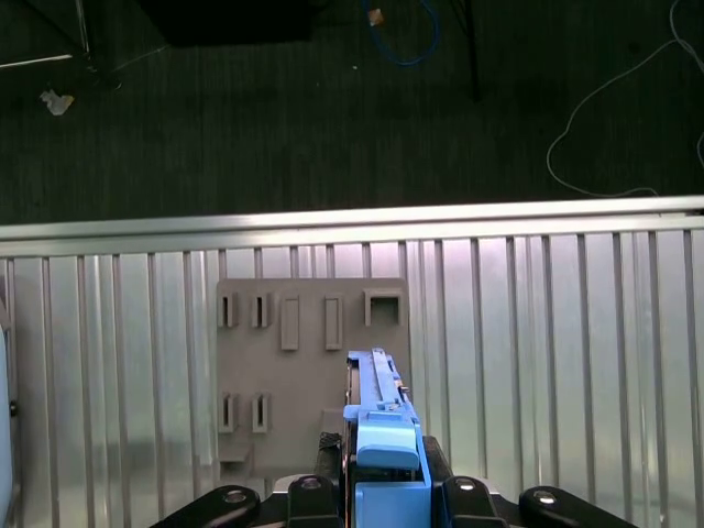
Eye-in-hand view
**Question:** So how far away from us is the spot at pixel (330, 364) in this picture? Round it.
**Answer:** Approx. 0.47 meters

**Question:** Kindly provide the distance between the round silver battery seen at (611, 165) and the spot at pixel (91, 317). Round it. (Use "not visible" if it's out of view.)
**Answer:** not visible

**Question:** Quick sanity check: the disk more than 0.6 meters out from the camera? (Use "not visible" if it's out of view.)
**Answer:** not visible

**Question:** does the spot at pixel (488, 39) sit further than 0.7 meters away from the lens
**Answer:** Yes

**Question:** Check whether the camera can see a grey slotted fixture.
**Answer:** Yes

